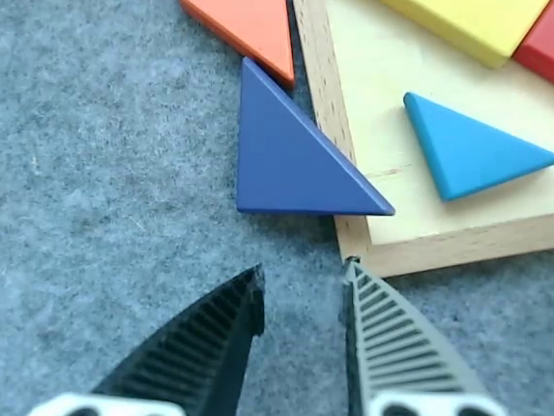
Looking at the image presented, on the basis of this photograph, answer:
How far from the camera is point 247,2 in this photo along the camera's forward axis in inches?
5.33

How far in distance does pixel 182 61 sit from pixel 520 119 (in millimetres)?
108

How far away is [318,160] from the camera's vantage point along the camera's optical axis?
0.119 meters

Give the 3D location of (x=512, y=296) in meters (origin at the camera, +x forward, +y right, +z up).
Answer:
(0.128, 0.069, -0.026)

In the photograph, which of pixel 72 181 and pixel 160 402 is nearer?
pixel 160 402

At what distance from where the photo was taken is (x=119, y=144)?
145 mm

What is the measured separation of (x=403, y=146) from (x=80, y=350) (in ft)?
0.392

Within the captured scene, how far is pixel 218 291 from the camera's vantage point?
0.366ft

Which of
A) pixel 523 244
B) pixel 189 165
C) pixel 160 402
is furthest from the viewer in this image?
pixel 189 165

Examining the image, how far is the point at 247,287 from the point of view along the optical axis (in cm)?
11.5

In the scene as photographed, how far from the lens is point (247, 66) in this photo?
0.132 metres

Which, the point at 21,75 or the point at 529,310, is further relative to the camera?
the point at 21,75

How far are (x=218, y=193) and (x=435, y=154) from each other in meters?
0.066

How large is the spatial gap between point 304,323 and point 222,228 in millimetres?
39

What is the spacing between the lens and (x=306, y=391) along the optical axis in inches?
5.12

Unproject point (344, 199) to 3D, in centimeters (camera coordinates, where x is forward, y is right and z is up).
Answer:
(11.5, 1.8, 0.2)

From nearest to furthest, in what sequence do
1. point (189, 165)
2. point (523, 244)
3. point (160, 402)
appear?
point (160, 402), point (523, 244), point (189, 165)

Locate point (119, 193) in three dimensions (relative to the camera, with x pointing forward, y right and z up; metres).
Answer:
(0.143, -0.051, 0.005)

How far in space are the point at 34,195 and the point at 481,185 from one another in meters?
0.140

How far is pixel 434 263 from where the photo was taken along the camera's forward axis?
0.123 m

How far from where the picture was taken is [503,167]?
12.2cm

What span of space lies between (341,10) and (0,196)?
0.128m
